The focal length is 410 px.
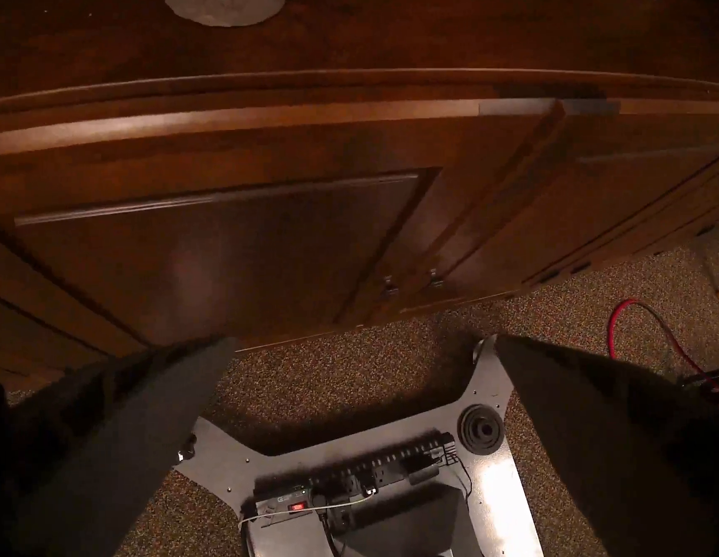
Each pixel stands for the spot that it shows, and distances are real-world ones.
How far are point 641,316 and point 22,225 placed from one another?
4.537 feet

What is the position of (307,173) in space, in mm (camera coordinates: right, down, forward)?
(-31, -62, 240)

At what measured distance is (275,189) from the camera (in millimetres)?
258

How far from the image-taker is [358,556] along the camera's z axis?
0.644 metres

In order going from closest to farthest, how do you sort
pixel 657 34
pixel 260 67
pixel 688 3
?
pixel 260 67 < pixel 657 34 < pixel 688 3

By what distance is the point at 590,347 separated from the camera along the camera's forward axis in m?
1.057

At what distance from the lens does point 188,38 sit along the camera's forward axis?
0.181 metres

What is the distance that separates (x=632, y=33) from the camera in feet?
0.901

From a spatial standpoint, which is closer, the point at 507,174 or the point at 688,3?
the point at 507,174

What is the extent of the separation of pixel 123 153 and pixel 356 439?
707 mm

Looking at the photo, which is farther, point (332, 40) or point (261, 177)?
point (261, 177)

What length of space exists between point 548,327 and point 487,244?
26.48 inches

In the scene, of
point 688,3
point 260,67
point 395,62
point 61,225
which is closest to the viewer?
point 260,67

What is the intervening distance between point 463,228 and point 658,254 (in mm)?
1179

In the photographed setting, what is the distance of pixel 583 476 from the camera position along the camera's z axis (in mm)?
76

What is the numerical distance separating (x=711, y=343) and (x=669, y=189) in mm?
1038

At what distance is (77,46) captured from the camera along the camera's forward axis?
0.548ft

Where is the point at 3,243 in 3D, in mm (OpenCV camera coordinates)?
(-224, -18, 225)

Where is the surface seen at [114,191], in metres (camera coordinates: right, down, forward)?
(-0.133, -0.045, 0.207)

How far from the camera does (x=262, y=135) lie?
7.68 inches

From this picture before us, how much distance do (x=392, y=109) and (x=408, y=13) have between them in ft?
0.236

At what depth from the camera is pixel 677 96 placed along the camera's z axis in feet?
0.890

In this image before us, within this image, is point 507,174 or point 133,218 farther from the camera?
point 507,174
